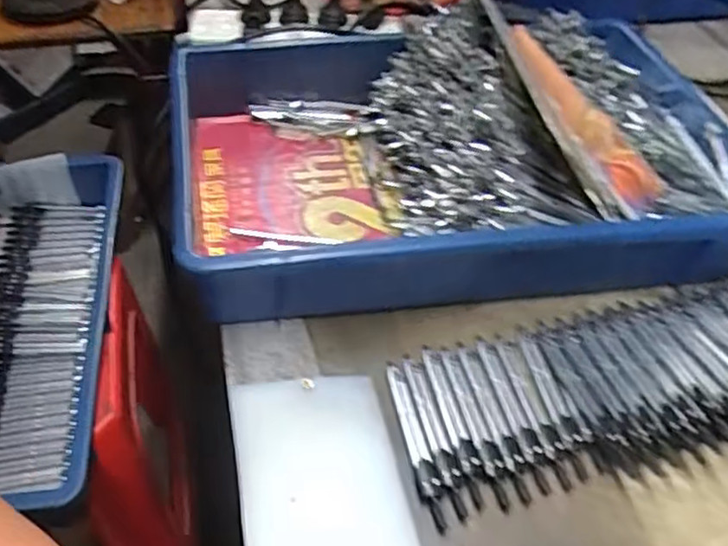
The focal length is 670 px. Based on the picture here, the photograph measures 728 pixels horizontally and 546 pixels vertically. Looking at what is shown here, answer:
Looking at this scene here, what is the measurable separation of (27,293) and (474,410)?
1.522 ft

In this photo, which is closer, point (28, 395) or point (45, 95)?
point (28, 395)

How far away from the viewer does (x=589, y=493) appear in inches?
16.12

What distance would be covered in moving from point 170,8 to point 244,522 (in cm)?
85.0

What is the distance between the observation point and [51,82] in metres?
1.576

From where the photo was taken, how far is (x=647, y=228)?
0.460 meters

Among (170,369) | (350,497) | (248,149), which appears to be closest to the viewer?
(350,497)

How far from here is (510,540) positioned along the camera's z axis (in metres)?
0.384

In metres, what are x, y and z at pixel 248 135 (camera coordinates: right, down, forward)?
(-0.108, -0.128, 0.614)

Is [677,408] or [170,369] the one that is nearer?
[677,408]

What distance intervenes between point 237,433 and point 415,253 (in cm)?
15.8

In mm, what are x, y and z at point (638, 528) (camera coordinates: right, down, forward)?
(153, 145, 398)

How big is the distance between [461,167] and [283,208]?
0.482ft

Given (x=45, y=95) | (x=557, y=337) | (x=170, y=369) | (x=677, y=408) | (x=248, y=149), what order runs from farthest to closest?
(x=45, y=95) > (x=170, y=369) > (x=248, y=149) > (x=557, y=337) > (x=677, y=408)

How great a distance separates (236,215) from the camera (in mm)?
541

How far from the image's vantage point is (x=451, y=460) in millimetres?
402

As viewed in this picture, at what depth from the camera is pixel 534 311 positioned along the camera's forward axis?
50.6 centimetres

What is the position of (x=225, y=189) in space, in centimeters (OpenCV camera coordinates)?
(-12.0, -7.2, 56.4)

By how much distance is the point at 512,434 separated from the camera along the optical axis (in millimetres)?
421

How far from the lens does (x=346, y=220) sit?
55.3cm

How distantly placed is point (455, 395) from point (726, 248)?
0.721 ft

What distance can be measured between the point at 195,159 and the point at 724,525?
0.460 m

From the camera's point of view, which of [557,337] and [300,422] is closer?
[300,422]
